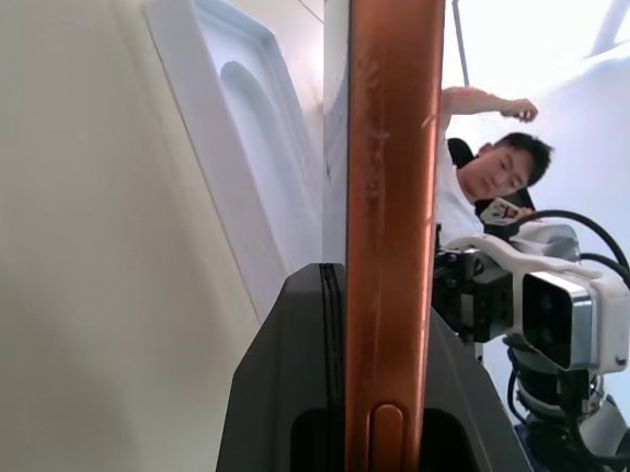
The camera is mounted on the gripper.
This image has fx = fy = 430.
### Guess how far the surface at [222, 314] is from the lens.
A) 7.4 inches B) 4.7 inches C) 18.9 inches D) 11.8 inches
A)

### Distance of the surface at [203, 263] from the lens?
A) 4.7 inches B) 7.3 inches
B)

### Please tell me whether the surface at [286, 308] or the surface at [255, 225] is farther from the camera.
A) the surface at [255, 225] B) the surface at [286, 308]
A)

